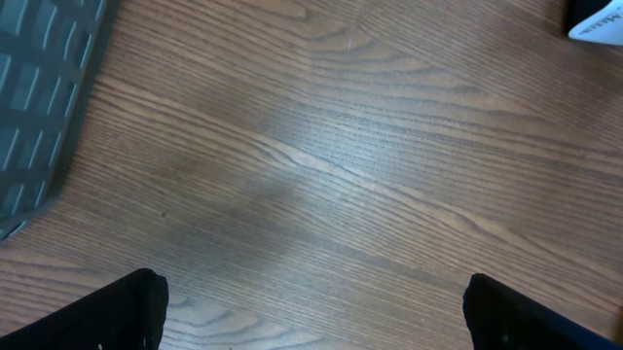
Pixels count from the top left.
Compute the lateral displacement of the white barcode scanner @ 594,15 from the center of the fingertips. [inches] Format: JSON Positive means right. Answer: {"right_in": 10}
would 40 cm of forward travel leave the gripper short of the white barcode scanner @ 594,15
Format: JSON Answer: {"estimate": false}
